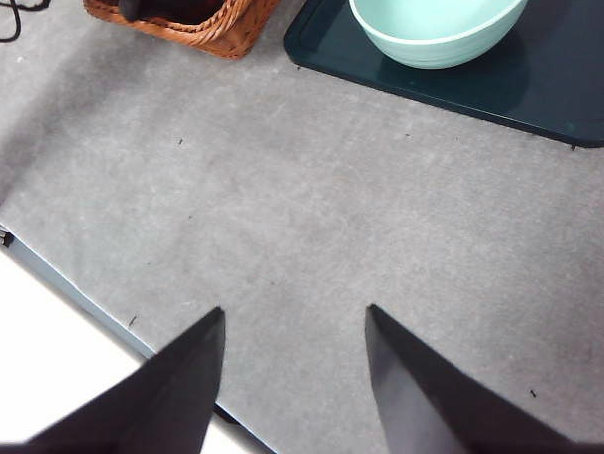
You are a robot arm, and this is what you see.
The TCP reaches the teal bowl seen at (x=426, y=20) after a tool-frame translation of 10.3 cm right, 8.5 cm up and 27.7 cm forward.
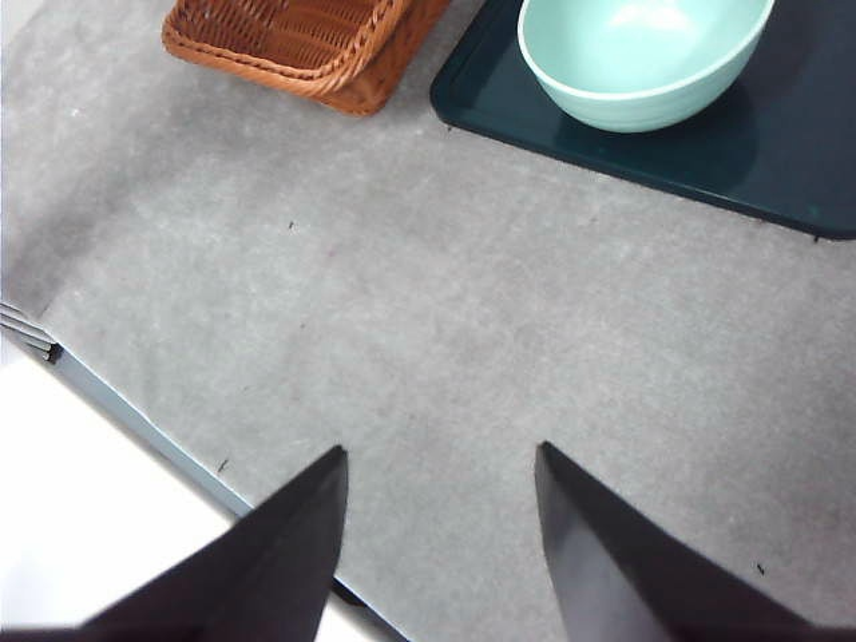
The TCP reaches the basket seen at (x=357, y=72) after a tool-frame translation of 4.7 cm left, 7.9 cm up and 27.5 cm forward.
